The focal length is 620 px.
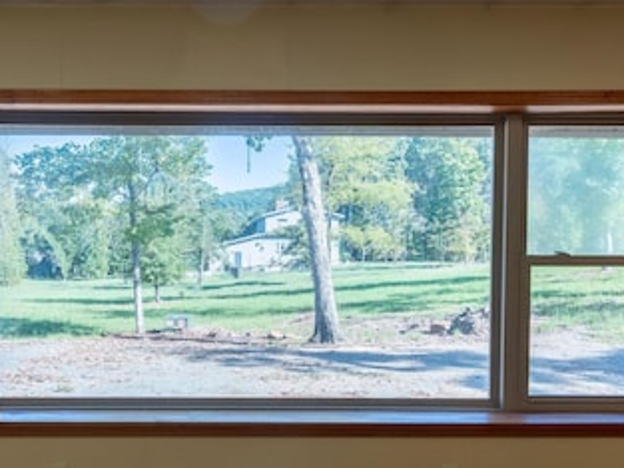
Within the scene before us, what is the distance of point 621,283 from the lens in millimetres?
2852

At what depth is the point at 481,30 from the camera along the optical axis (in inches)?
106

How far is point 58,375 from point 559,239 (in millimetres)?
2289

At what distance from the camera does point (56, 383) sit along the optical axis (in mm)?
2636

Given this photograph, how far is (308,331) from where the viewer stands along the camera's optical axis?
2.80 m

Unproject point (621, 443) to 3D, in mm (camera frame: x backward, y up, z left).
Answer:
(-2659, -876, -1270)

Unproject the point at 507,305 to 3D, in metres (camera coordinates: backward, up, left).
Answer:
(-2.77, -0.32, -0.84)

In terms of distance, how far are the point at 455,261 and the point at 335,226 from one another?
1.82ft

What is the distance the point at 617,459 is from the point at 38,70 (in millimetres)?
2882

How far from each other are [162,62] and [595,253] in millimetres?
2028

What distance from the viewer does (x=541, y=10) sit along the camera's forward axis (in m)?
2.72

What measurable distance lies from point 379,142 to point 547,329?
1.11 meters

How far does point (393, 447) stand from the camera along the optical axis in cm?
257

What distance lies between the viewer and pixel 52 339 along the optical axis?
8.73 ft

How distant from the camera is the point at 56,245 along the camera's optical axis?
2.67m

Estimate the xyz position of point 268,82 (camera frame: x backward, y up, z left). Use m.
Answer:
(-2.60, 0.62, 0.19)

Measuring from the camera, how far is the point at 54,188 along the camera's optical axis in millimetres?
2675

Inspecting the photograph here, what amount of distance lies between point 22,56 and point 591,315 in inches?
105
